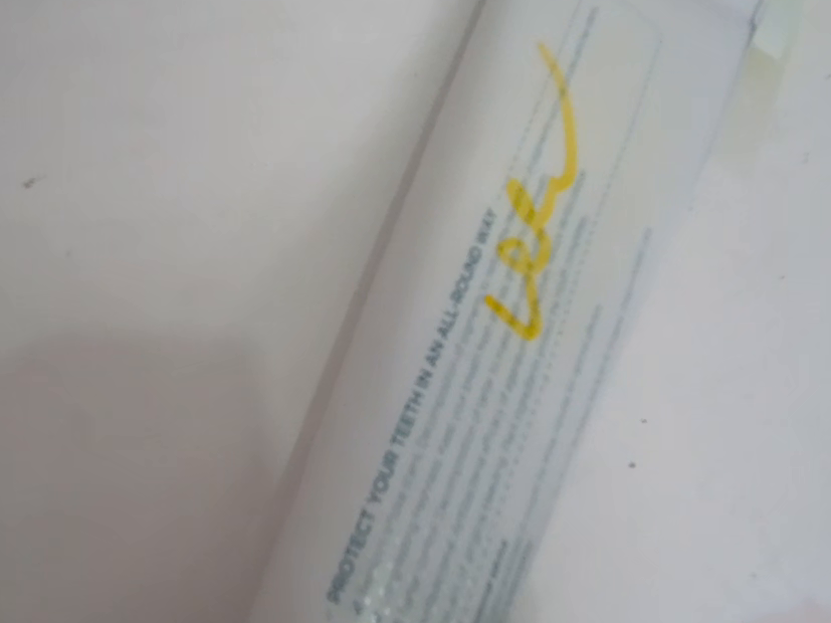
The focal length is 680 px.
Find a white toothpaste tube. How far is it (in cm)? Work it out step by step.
Position in the image: (490, 317)
Endpoints: (323, 406), (560, 491)
Size in the image = √((560 − 323)² + (491 − 406)²) = 252 px
Physical size ≈ 3.8 cm
Depth = focal length × physical size ÷ size in the image = 680 × 3.8 ÷ 252 = 10.3 cm
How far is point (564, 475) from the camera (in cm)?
10.7
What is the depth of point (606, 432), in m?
0.115
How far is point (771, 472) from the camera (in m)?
0.120
